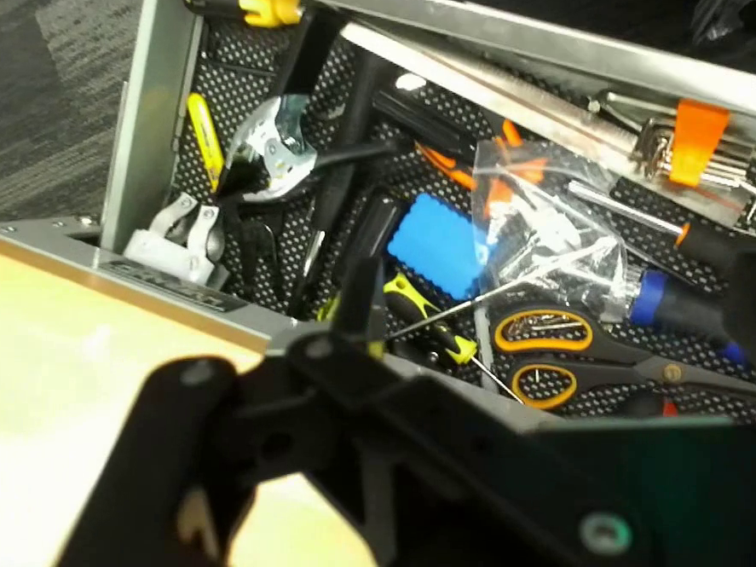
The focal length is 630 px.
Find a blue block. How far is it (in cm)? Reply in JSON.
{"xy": [438, 244], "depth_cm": 42.8}
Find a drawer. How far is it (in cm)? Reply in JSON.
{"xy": [146, 116], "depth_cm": 46.4}
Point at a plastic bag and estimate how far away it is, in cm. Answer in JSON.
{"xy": [554, 234], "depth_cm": 40.8}
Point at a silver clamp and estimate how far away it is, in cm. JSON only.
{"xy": [276, 150], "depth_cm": 43.8}
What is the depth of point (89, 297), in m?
0.39
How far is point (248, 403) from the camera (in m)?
0.10
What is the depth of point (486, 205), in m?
0.42
